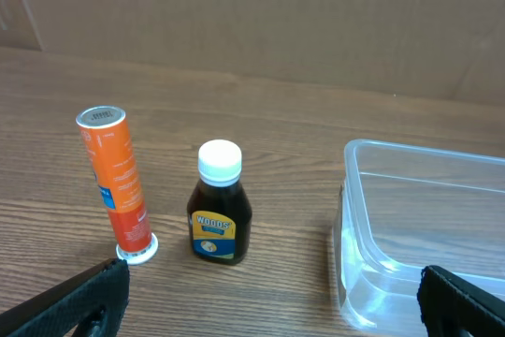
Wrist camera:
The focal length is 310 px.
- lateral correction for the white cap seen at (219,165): 3.5 cm to the left
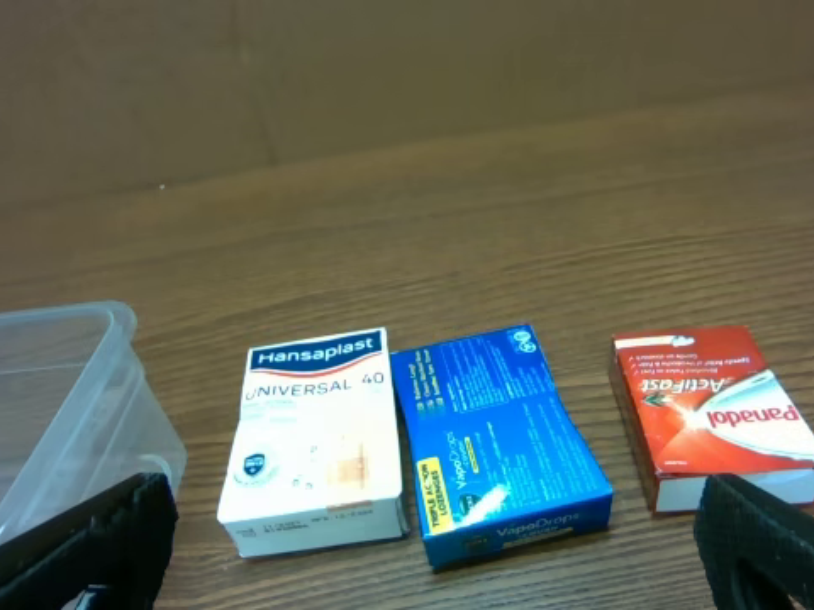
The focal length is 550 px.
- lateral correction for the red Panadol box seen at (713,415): 12.8 cm to the right
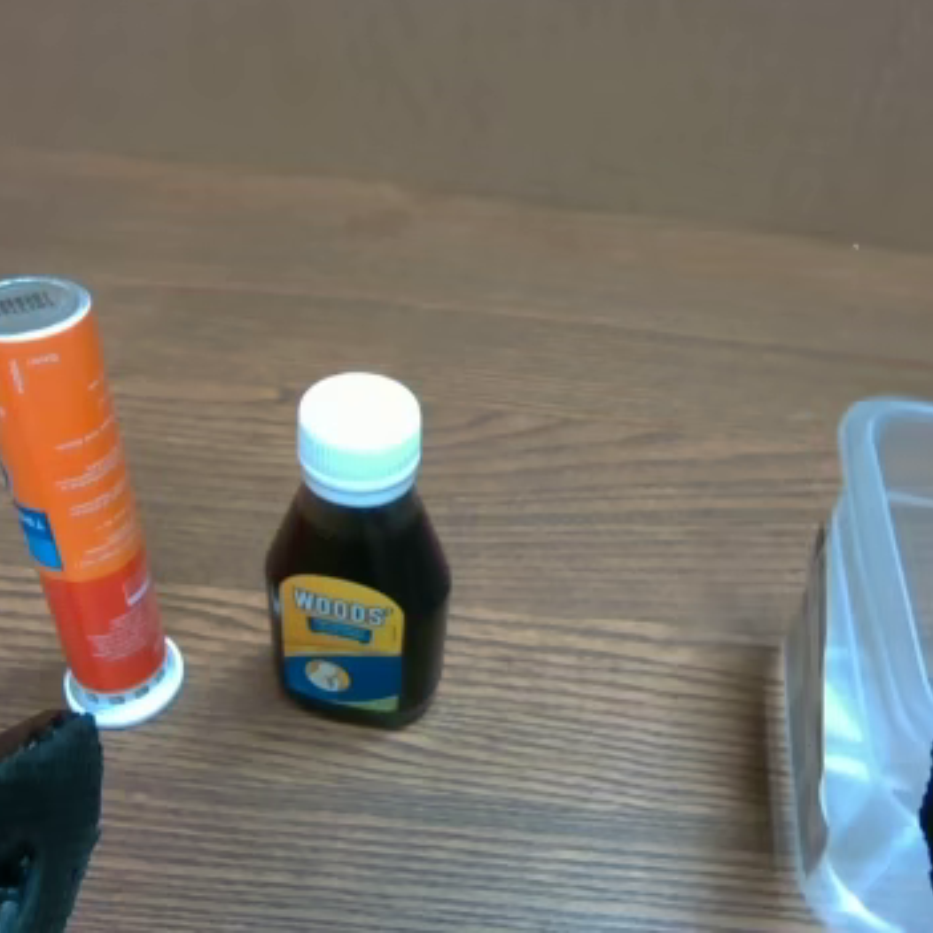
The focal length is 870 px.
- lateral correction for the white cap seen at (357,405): 3.6 cm to the left
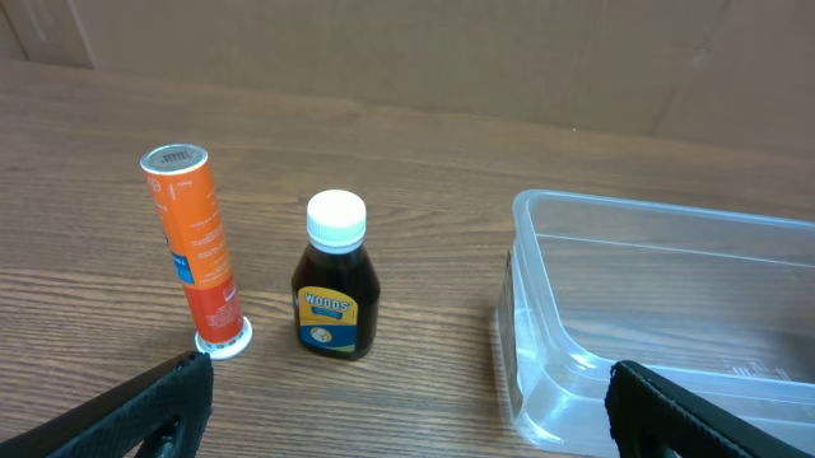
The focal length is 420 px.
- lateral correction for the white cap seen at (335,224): 3.5 cm to the left
